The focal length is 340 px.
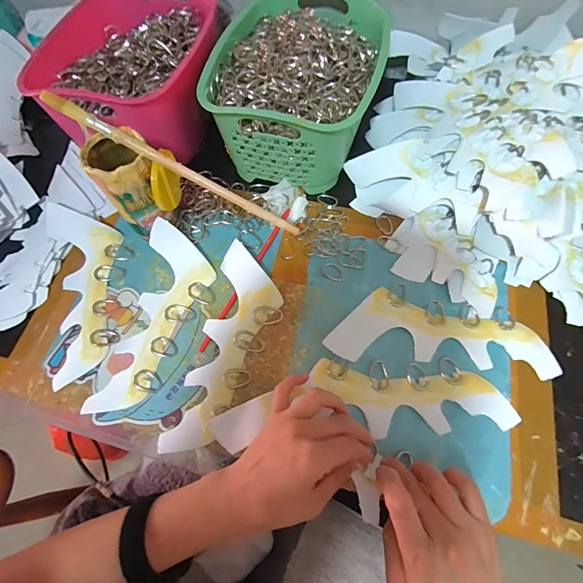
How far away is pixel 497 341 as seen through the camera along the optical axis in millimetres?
364

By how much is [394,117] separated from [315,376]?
0.356 meters

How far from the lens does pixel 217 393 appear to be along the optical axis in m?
0.352

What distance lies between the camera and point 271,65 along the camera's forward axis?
401 mm

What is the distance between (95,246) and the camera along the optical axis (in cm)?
42.2

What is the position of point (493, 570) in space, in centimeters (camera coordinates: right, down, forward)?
(15.0, 20.7, 25.2)

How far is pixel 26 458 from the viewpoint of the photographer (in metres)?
1.046

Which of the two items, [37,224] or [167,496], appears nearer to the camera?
[167,496]

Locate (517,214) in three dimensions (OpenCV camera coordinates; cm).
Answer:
(23.7, -8.1, 35.6)

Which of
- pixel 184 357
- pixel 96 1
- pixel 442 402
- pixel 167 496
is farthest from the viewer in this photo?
pixel 96 1

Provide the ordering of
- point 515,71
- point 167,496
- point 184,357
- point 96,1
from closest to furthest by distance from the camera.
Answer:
1. point 167,496
2. point 184,357
3. point 515,71
4. point 96,1

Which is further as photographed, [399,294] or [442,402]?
[399,294]

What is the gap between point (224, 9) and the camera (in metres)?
0.525

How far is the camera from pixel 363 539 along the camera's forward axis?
1.171 feet

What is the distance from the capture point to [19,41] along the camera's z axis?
56.0 cm

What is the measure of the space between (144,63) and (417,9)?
0.382 m

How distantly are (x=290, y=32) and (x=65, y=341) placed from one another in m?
0.449

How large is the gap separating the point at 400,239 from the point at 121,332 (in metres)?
0.351

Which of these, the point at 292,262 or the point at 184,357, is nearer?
the point at 184,357

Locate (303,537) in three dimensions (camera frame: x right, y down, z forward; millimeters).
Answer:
(14, 277, 381)

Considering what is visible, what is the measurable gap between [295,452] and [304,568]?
0.654 feet

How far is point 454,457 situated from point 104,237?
18.19 inches

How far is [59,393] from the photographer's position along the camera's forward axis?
1.174ft
